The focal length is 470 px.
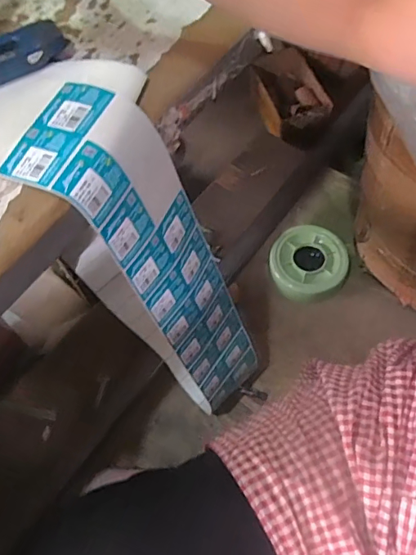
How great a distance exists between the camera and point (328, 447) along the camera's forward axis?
0.406 metres

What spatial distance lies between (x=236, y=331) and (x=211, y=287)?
0.426ft

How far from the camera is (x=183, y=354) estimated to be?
591mm

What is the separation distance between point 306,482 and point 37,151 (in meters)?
0.345

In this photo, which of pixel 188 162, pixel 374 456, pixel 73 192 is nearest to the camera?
pixel 73 192

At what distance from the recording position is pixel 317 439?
41.3 centimetres

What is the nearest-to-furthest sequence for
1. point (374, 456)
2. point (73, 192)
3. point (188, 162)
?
1. point (73, 192)
2. point (374, 456)
3. point (188, 162)

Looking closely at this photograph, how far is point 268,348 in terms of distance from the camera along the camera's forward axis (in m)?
0.927

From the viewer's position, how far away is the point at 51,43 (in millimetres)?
442

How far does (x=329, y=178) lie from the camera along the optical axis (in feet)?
3.584

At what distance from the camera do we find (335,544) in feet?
1.229

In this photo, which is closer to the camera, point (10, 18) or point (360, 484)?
point (360, 484)

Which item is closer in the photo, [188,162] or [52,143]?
[52,143]

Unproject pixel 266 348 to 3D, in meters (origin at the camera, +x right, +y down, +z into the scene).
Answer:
(0.112, 0.138, 0.923)

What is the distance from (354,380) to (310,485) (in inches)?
4.59

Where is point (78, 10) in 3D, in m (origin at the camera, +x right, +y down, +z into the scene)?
(-0.136, -0.279, 0.487)

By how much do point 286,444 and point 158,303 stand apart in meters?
0.190

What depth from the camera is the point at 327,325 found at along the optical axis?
969 millimetres

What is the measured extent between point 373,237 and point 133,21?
57.4 centimetres

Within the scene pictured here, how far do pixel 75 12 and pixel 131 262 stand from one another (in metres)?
0.274

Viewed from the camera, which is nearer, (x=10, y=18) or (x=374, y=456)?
(x=374, y=456)

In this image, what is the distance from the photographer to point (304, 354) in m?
0.945

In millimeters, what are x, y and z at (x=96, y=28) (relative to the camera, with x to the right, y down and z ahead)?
(-114, -253, 475)
